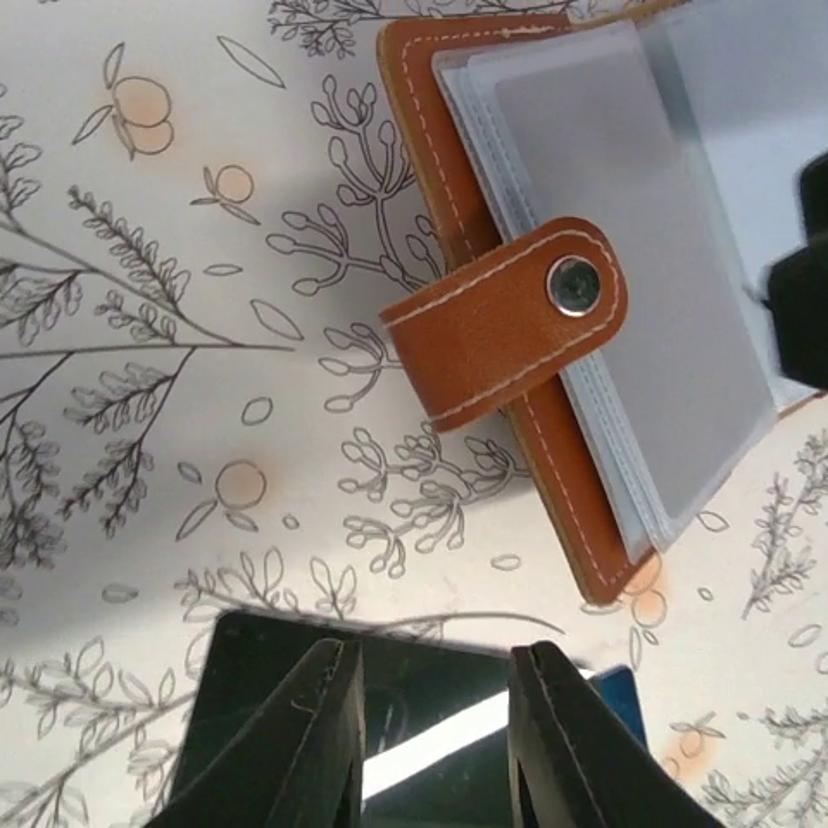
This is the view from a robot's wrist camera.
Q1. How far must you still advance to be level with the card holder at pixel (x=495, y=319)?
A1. 38 millimeters

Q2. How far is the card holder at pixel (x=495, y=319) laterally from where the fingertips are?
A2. right 8 millimeters

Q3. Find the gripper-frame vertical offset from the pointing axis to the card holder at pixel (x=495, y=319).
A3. up 36 millimeters

